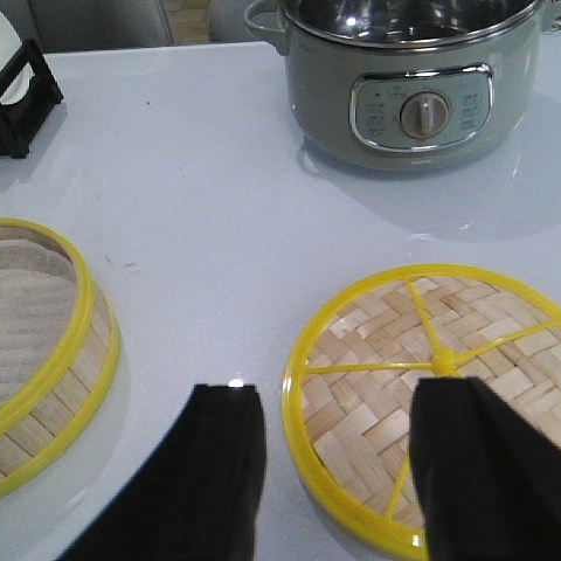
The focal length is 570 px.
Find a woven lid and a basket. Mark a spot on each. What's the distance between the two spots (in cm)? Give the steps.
Woven lid: pixel (406, 324), depth ≈ 40.7 cm
Basket: pixel (35, 324), depth ≈ 43.5 cm
Gap across the image ≈ 27.4 cm
Depth gap = 43.5 − 40.7 = 2.8 cm
Total distance = √(gap across the image² + depth gap²) = √(27.4² + 2.8²) = 27.5 cm
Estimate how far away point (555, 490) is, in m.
0.07
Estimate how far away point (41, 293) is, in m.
0.45
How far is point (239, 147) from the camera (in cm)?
61.4
